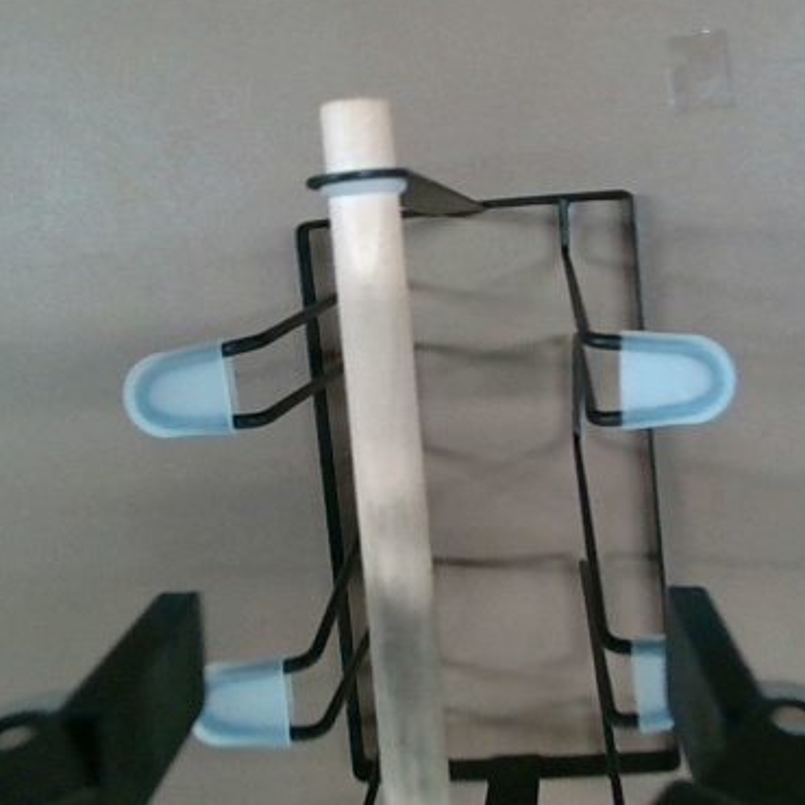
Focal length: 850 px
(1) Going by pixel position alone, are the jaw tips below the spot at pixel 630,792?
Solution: no
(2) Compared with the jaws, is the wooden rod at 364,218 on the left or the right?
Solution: left
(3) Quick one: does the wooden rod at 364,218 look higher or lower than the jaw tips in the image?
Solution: higher
